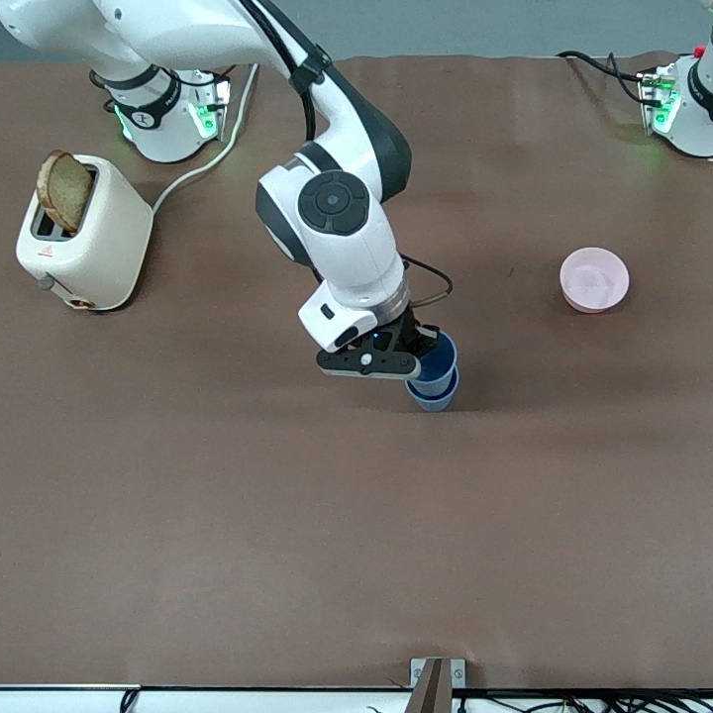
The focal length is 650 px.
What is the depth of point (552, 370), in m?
1.128
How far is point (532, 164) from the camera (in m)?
1.283
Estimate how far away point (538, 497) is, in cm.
105.2
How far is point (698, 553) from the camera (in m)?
1.016
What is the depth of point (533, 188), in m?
1.262
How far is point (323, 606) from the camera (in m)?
1.003
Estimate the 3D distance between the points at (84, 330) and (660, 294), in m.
1.040
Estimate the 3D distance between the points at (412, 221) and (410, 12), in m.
1.660
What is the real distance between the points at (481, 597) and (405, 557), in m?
0.132
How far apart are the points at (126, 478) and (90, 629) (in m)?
0.231
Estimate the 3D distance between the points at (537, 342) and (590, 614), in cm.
44.8
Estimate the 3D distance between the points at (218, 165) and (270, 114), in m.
0.158
